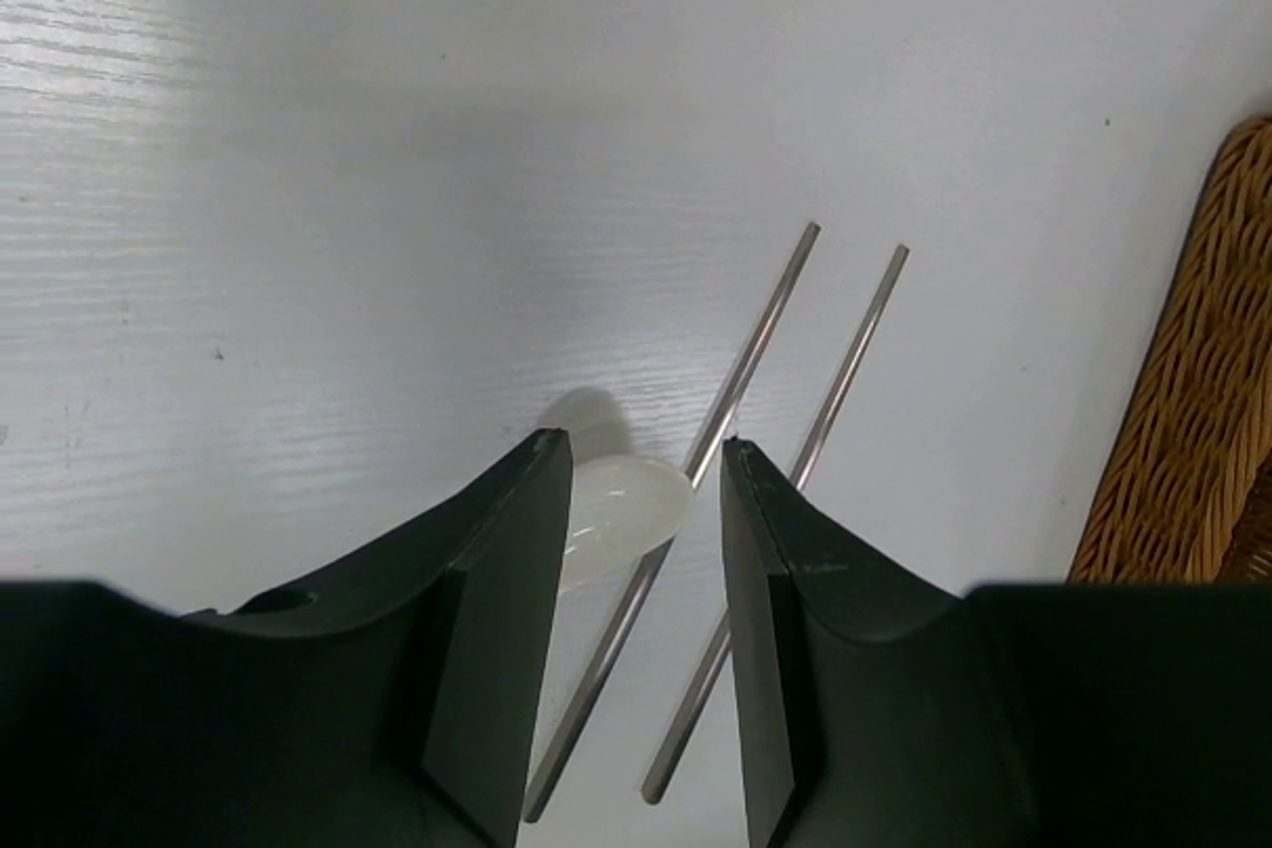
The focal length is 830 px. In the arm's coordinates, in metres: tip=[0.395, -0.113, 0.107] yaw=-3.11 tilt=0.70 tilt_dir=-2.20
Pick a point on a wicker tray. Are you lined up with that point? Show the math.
Wicker tray: pixel (1224, 473)
Where the gripper would land, going straight down: (499, 318)
Offset right in the picture ≈ 0.271 m
Offset up in the picture ≈ -0.086 m
Picture right, in the arm's axes = (cos(yaw), sin(yaw)) = (cos(-3.11), sin(-3.11)) = (-1.000, -0.032)
Picture up, in the arm's axes = (-sin(yaw), cos(yaw)) = (0.032, -1.000)
Move = offset right × picture right + offset up × picture up = 0.271 × (-1.000, -0.032) + (-0.086) × (0.032, -1.000) = (-0.274, 0.077) m
Target = tip + move = (0.395, -0.113) + (-0.274, 0.077) = (0.121, -0.036) m
Length of the move = √((-0.274)² + 0.077²) = 0.285 m
Lined up (within 0.02 m)? 0.285 ≥ 0.02, so no
